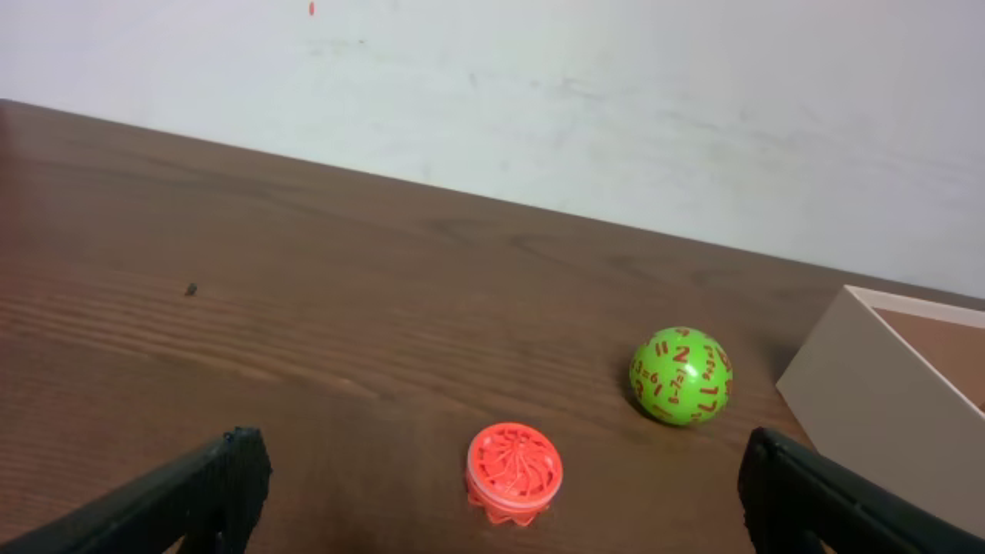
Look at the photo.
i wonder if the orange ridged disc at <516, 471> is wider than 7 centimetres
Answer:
Nope.
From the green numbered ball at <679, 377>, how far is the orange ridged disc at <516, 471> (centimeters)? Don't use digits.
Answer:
Twelve centimetres.
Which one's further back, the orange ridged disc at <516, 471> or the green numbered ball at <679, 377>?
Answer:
The green numbered ball.
